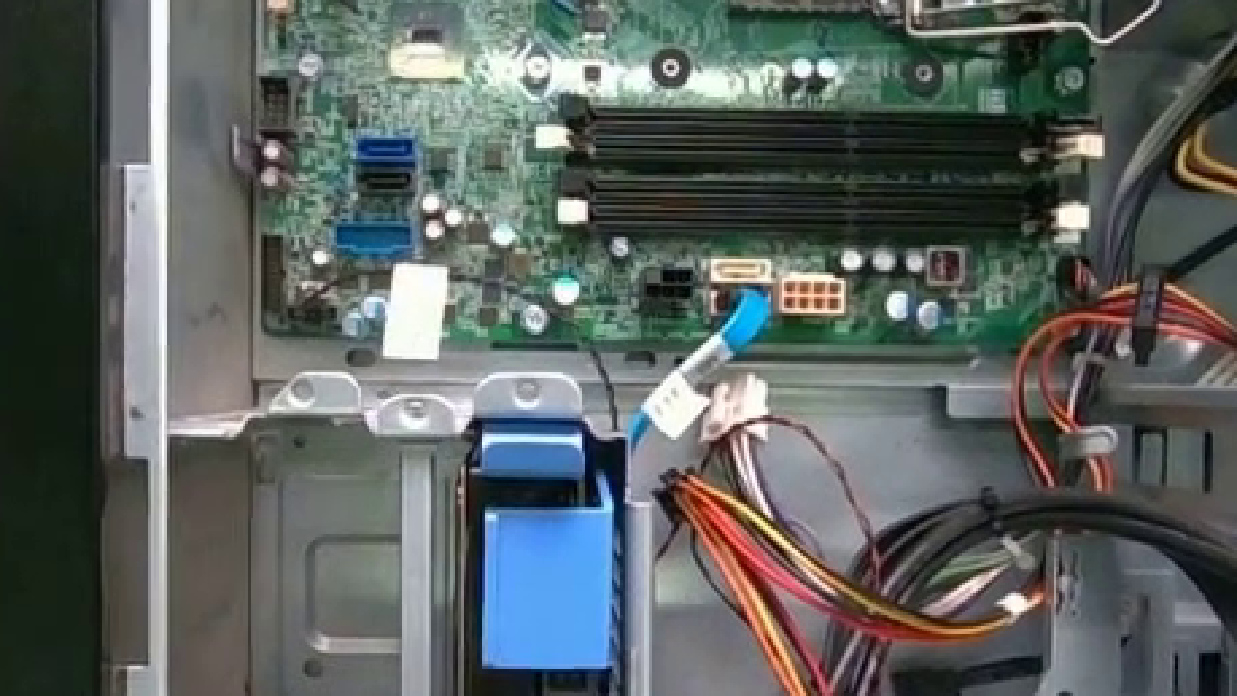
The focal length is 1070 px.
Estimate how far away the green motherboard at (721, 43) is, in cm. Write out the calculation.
Real size ≈ 24.0 cm
Edges: (261, 36), (1086, 49)
Size in the image = √((1086 − 261)² + (49 − 36)²) = 825 px
Distance from the camera = focal length × real size / size in the image = 1070 × 24.0 / 825 = 31.1 cm
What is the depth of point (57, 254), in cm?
15.4
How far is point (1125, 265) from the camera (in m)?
0.304
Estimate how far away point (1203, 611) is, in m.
0.319
